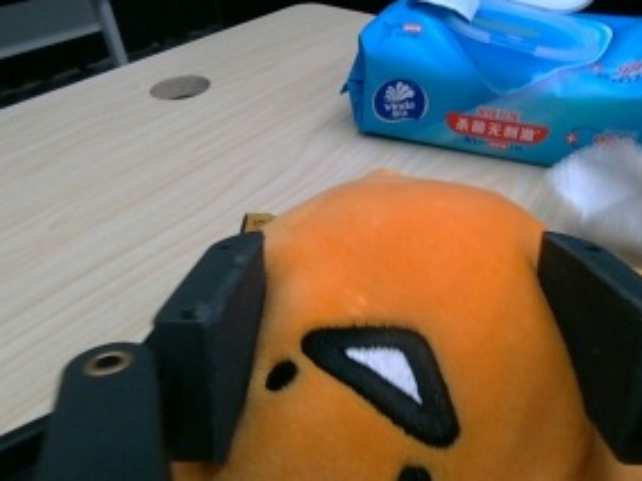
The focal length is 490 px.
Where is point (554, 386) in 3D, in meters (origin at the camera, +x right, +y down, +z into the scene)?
(0.039, 0.024, 0.079)

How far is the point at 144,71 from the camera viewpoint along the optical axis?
17.90 inches

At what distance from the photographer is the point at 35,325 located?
233mm

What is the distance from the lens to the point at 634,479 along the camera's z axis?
7.5 cm

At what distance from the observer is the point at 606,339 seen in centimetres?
7.3

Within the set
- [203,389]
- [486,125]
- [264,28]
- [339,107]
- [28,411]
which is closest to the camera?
[203,389]

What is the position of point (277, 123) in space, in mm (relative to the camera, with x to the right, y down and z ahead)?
(-31, -86, 363)

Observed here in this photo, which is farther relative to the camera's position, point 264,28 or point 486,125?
point 264,28

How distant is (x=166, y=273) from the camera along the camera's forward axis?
0.252 meters

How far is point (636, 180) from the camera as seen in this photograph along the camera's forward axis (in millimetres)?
198

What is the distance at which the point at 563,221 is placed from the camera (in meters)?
0.261

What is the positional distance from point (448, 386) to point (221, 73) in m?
0.418

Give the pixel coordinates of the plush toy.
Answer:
(411, 257)

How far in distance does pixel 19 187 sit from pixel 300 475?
31.8 cm

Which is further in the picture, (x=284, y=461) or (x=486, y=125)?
(x=486, y=125)

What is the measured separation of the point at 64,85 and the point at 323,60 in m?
1.950

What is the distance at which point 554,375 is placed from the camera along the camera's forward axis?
80mm

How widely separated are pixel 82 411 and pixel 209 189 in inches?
10.06
